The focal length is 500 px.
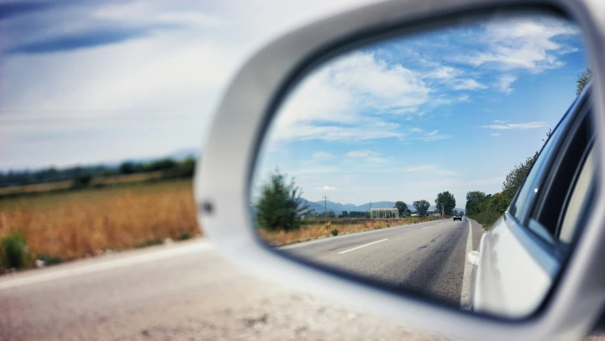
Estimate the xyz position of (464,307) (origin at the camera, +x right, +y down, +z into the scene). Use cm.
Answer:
(49, 41, 152)

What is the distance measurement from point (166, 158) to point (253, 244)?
31.1m

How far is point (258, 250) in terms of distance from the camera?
82.1 inches

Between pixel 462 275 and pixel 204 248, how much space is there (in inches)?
293

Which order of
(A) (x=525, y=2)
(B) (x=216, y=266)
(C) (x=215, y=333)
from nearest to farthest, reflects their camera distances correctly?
1. (A) (x=525, y=2)
2. (C) (x=215, y=333)
3. (B) (x=216, y=266)

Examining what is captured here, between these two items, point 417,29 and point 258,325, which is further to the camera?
point 258,325

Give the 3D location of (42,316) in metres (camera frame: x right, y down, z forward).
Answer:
(-2.57, 1.45, 5.00)

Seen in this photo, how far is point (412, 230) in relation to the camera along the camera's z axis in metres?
1.51

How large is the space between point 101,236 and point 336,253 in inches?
382

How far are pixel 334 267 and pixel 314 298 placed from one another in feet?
10.0

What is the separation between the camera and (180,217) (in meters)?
12.3

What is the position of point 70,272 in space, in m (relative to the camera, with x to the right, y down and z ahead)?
(-3.42, 1.50, 7.44)

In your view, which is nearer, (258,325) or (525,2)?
(525,2)

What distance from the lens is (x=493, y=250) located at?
1745 millimetres

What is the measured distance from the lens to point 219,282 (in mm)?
5816

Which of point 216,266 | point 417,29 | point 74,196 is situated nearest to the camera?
point 417,29

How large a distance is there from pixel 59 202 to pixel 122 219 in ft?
40.2

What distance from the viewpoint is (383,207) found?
1.57 m

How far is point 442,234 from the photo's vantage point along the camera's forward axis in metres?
1.49

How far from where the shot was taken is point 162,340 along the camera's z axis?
13.1ft

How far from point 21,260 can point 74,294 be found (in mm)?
3682

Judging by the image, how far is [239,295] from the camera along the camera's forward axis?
5.13 m

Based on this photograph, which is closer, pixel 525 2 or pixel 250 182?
pixel 525 2
